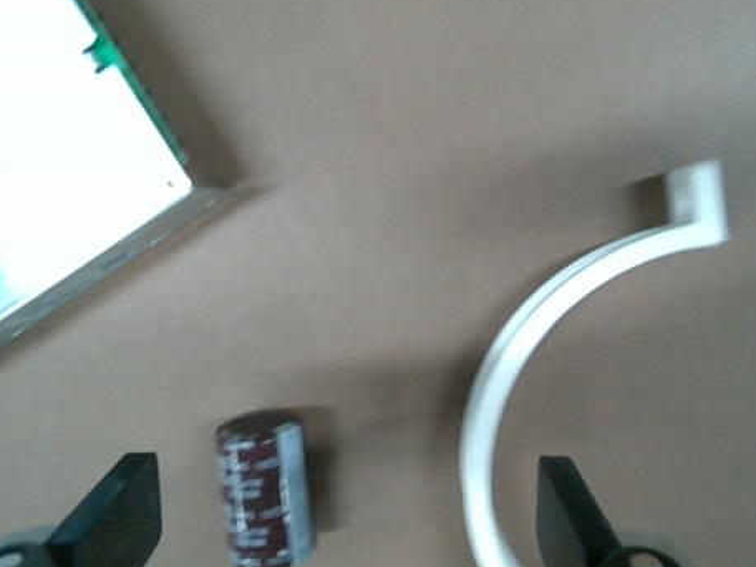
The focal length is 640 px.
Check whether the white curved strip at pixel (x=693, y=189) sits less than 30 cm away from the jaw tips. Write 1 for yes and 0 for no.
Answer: 1
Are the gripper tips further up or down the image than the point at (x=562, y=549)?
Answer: The gripper tips are further up in the image.
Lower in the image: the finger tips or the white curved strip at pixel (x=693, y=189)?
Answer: In the image, the finger tips appear lower than the white curved strip at pixel (x=693, y=189).
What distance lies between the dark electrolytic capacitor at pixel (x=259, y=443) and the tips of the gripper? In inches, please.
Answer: The Euclidean distance from the gripper fingertips to the dark electrolytic capacitor at pixel (x=259, y=443) is 2.1 in.
